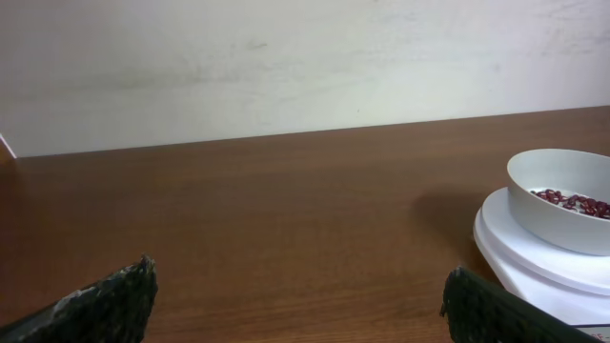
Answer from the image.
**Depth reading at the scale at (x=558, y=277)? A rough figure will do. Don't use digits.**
Ten inches

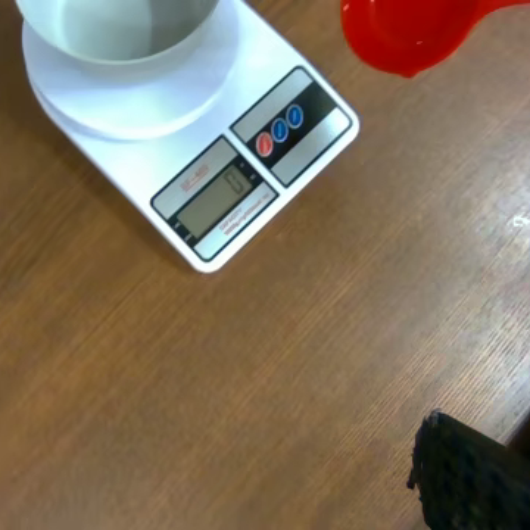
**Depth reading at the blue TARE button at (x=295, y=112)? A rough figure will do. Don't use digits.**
Thirteen inches

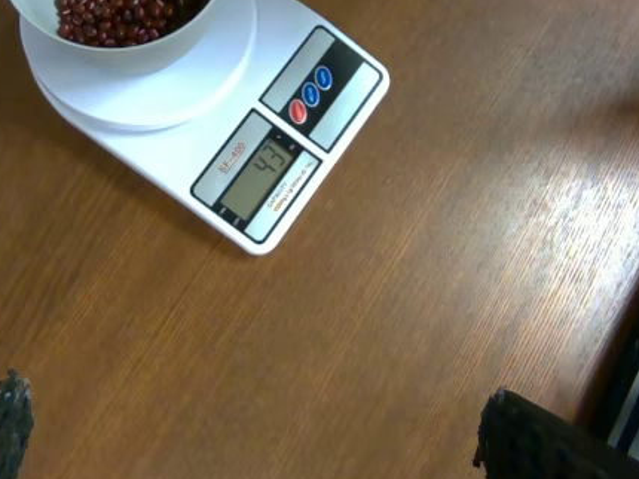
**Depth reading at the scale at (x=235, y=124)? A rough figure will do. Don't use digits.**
Twelve inches

